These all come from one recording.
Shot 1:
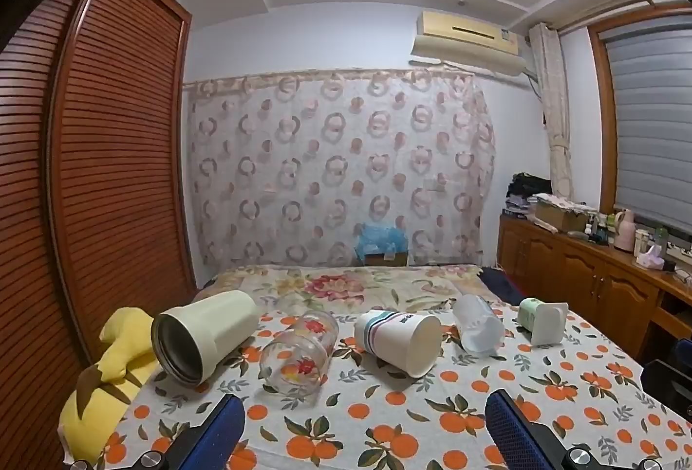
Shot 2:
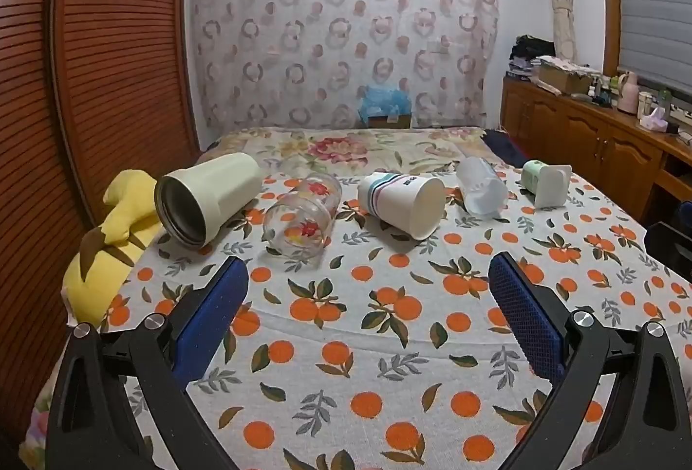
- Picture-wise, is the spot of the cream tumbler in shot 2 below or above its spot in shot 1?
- above
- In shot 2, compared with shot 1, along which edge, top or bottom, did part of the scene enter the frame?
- bottom
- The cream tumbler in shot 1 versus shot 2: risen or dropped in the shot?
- dropped
